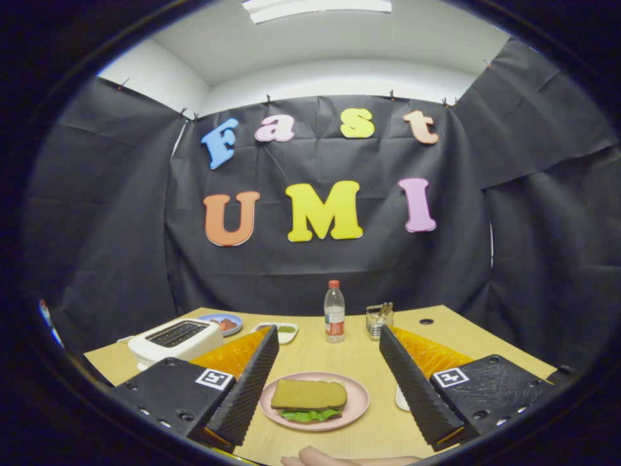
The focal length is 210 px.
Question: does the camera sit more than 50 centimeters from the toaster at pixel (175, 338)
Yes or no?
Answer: no

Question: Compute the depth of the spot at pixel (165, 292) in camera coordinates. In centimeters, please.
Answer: about 91.8 centimeters

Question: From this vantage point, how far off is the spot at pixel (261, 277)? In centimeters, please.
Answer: about 97.5 centimeters

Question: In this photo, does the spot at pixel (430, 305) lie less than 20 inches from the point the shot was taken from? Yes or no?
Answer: no

